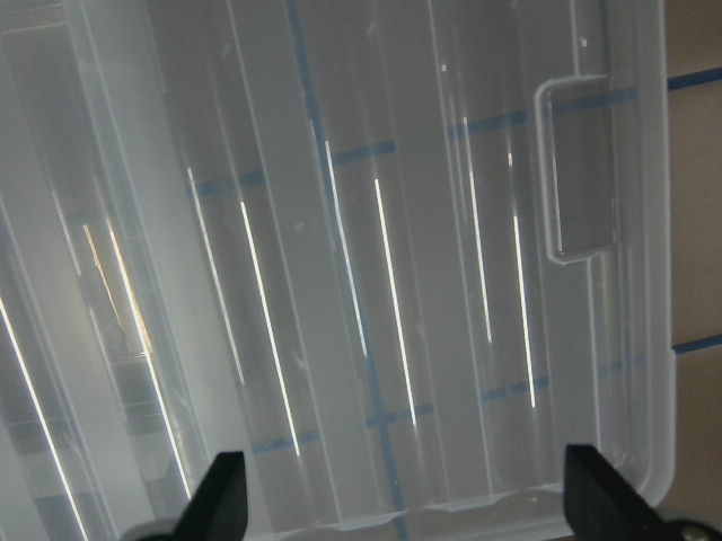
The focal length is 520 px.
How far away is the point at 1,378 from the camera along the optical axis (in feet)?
1.414

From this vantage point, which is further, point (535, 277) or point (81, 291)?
point (535, 277)

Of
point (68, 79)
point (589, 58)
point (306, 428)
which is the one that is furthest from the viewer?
point (306, 428)

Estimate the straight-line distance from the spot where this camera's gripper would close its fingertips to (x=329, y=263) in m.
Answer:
0.289

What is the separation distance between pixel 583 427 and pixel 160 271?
412 mm

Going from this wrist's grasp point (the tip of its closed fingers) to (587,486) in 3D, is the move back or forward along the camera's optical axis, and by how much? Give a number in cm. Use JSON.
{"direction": "back", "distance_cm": 3.0}

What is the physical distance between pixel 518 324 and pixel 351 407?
0.550 feet

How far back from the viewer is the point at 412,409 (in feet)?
1.579

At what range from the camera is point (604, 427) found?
0.505 metres

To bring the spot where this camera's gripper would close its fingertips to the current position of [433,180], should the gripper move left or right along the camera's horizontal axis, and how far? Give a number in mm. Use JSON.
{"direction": "right", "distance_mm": 46}

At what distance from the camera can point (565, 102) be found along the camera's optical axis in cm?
42.3

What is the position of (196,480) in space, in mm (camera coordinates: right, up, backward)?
(-151, -191, -477)

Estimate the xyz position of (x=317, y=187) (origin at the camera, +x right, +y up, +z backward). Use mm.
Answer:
(-37, 67, -423)

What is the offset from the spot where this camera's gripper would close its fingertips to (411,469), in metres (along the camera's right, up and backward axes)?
(0.033, -0.131, -0.337)

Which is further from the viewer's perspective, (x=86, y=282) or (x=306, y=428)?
(x=306, y=428)

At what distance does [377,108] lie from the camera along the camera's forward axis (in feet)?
1.351

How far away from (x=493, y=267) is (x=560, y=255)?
59 millimetres

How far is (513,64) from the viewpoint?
41.2 centimetres

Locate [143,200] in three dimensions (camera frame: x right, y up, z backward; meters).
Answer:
(-0.172, 0.055, -0.411)

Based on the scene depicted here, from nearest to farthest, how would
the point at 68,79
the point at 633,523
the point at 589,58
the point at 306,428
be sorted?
1. the point at 633,523
2. the point at 68,79
3. the point at 589,58
4. the point at 306,428

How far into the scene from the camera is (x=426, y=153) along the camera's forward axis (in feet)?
1.391

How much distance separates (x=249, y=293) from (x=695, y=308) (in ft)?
1.320

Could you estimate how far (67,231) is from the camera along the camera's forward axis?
16.17 inches

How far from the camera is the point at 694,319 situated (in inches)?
19.02

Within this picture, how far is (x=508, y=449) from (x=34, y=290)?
43.8 centimetres

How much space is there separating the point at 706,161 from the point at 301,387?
400mm

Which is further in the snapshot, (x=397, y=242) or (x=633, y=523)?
(x=397, y=242)
